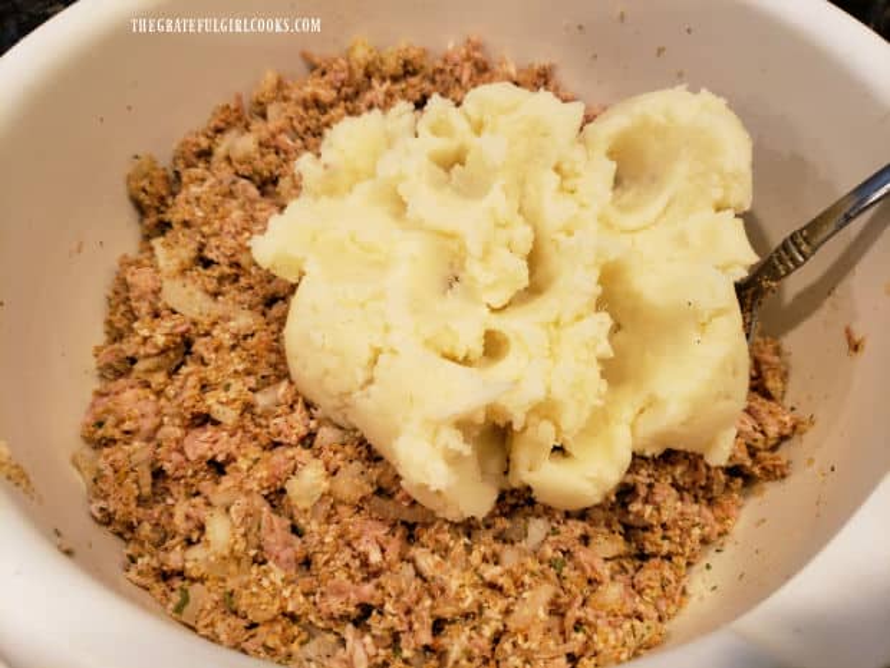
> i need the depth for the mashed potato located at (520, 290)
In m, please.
0.353 m
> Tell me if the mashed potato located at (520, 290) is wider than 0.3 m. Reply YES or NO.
NO
